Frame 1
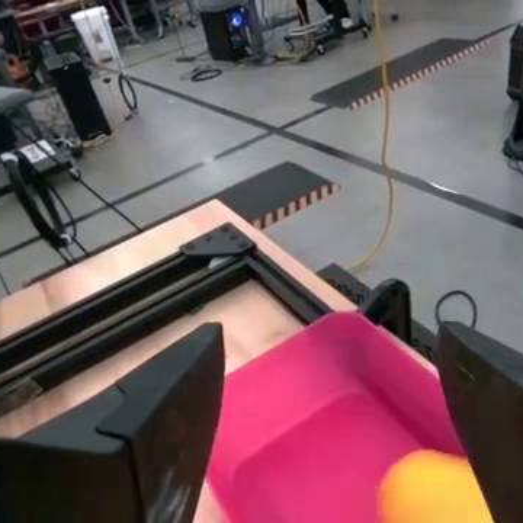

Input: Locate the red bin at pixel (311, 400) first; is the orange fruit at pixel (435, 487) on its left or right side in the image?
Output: right
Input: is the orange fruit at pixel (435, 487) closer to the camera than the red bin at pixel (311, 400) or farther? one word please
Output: closer
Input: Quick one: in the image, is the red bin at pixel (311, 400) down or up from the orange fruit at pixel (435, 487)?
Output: up
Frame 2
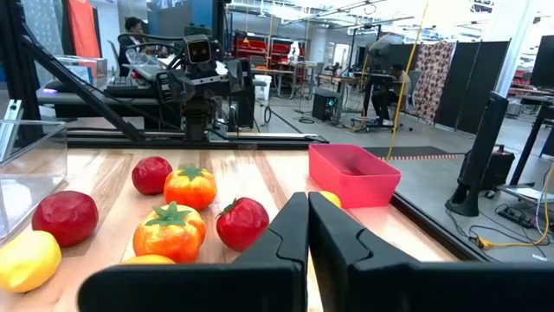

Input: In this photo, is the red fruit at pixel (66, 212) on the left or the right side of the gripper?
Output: left
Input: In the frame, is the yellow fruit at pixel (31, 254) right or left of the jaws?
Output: left
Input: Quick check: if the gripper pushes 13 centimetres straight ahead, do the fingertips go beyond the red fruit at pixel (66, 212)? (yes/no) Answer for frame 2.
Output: no
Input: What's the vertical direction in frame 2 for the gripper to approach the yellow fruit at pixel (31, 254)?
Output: down
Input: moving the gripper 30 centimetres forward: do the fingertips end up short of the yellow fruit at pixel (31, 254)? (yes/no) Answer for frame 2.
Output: no
